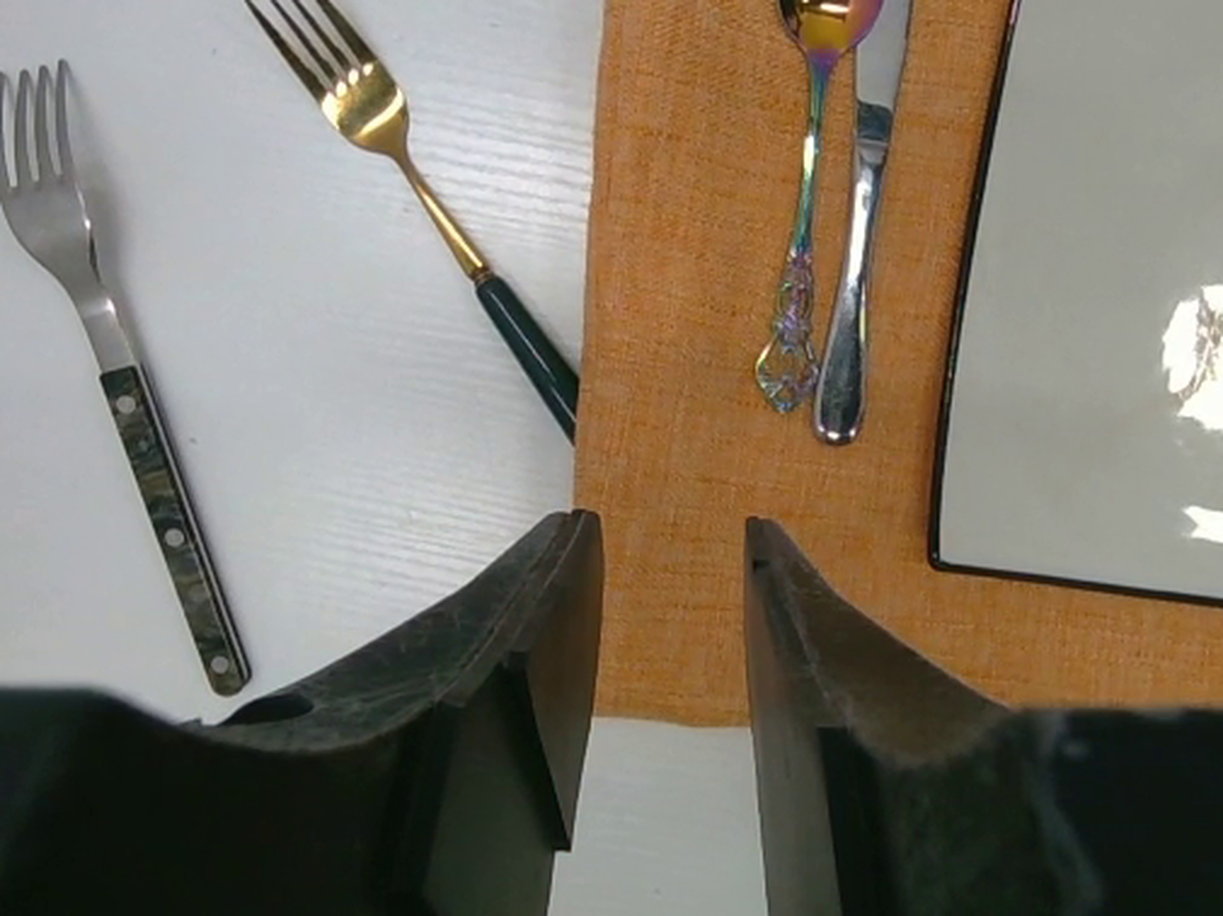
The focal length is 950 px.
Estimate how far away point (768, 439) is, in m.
0.316
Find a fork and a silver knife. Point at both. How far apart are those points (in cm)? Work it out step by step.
Fork: at (340, 71), depth ≈ 30.1 cm
Silver knife: at (877, 64), depth ≈ 30.3 cm
Gap in the image plane ≈ 17.2 cm
Depth gap = 30.3 − 30.1 = 0.2 cm
Straight-line distance = √(gap in the image plane² + depth gap²) = √(17.2² + 0.2²) = 17.2 cm
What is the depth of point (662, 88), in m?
0.284
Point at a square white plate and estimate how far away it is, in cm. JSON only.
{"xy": [1202, 403], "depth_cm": 31.5}
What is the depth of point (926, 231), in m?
0.309
